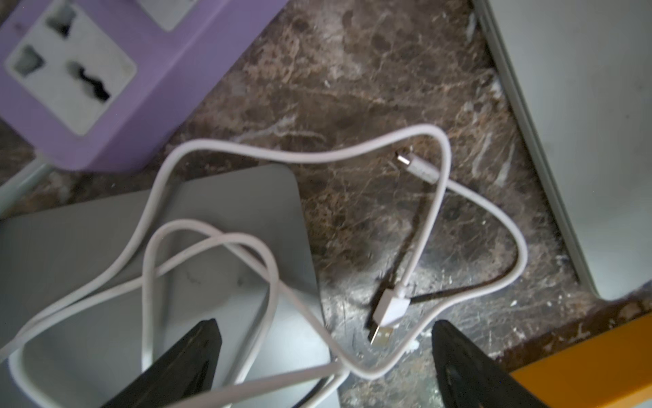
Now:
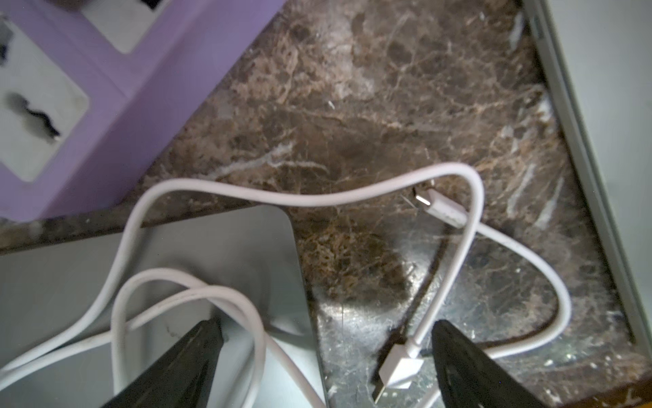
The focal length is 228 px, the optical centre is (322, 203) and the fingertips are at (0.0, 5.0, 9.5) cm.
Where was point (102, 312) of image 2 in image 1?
[130, 259]
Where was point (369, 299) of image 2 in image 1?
[362, 251]
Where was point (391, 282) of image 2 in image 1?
[380, 235]
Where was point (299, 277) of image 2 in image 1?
[304, 229]
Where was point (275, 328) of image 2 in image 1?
[284, 274]
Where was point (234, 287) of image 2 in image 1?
[250, 233]
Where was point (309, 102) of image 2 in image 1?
[309, 81]
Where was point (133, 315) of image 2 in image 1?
[161, 262]
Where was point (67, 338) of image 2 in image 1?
[98, 285]
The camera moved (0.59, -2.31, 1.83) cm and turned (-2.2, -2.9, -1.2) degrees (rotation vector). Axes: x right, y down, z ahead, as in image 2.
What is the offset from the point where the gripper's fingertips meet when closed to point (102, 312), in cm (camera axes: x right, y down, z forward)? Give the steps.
Same point in image 1: (130, 259)
Lens distortion: small
Corrected for the turn = (130, 259) rotated by (2.2, 2.9, 1.2) degrees = (149, 244)
Disparity in y = 244 - 312 = -68 px
Pixels from centre = 244 - 203 = 41 px
Depth = (focal length * move down - pixels from centre * move ahead) / disparity = (228 * (-2.31) - 41 * 1.83) / (-68) = (-526.68 - 75.03) / (-68) = -601.71 / (-68) = 8.8 cm
Right of the camera ≈ -8.6 cm
Down from the camera ≈ 4.0 cm
From the fingertips = (right, down, depth) - fingertips = (-8.6, 4.0, 8.8) - (0.0, 5.0, 9.5) = (-8.6, -1.0, -0.7) cm
Between the fingers? no
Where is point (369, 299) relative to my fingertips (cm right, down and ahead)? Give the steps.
Same point in image 1: (362, 251)
Lens distortion: small
Corrected for the turn = (362, 251) rotated by (2.2, 2.9, 1.2) degrees = (373, 243)
Disparity in y = 243 - 299 = -56 px
Pixels from centre = 243 - 203 = 40 px
Depth = (focal length * move down - pixels from centre * move ahead) / disparity = (228 * (-2.31) - 40 * 1.83) / (-56) = (-526.68 - 73.2) / (-56) = -599.88 / (-56) = 10.7 cm
Right of the camera ≈ 2.2 cm
Down from the camera ≈ 4.2 cm
From the fingertips = (right, down, depth) - fingertips = (2.2, 4.2, 10.7) - (0.0, 5.0, 9.5) = (2.2, -0.8, 1.2) cm
Between the fingers? maybe
